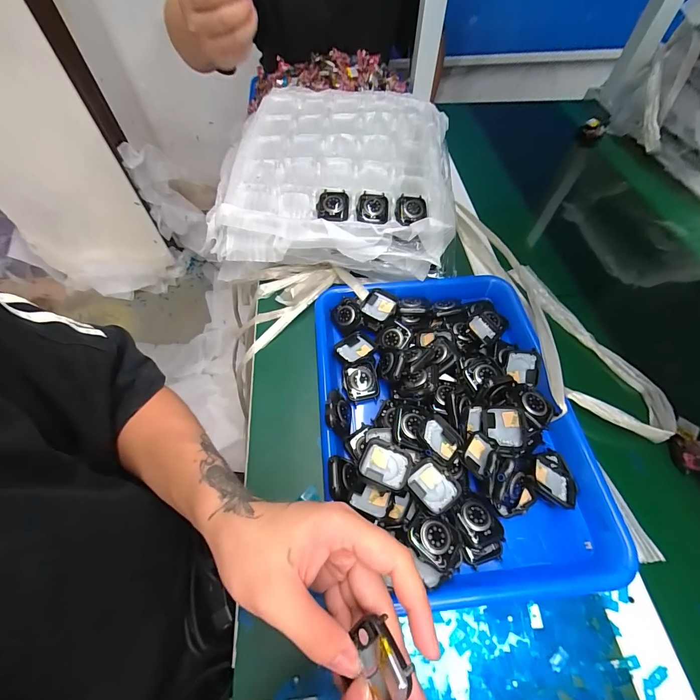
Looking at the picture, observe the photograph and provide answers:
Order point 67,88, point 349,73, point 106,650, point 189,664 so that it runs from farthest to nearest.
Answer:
1. point 67,88
2. point 349,73
3. point 189,664
4. point 106,650

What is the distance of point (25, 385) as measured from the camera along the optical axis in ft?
0.749

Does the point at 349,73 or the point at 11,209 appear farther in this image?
the point at 11,209

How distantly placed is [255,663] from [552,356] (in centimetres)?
39.0

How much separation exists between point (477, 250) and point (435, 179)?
11.6cm

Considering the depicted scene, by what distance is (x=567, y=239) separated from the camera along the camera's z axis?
3.625ft

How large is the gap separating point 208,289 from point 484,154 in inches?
43.44

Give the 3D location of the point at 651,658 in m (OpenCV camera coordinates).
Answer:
(0.231, 0.237, 0.261)

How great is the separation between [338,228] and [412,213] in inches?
3.61

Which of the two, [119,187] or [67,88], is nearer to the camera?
[67,88]

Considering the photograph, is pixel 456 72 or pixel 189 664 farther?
pixel 456 72

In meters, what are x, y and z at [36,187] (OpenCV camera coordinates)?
(-1.008, -0.521, 1.093)

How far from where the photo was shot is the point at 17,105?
954mm

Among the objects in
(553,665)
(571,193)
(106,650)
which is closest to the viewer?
(106,650)

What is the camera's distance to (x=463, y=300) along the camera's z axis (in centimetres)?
43.7

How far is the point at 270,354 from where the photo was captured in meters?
0.441

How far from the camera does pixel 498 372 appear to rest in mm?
354

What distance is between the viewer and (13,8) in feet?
2.632

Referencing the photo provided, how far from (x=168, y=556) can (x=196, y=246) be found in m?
1.352

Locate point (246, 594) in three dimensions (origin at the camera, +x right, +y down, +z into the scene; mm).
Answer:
(-57, 134, 187)

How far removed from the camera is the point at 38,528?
20.3 centimetres

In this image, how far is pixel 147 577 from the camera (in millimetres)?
274

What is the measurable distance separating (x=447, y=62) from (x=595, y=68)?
0.558 metres
